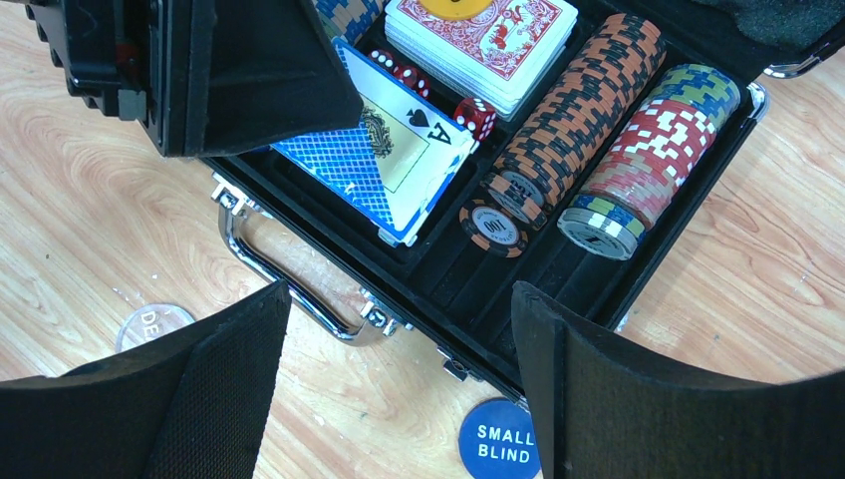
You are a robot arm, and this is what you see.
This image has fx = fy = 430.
The blue SMALL BLIND button near (x=497, y=444), left or right of the fingertips, and how much? Roughly is fine.
=> right: 5cm
camera to the blue SMALL BLIND button near (x=497, y=444) distance pls
Roughly is fine.
=> approximately 24cm
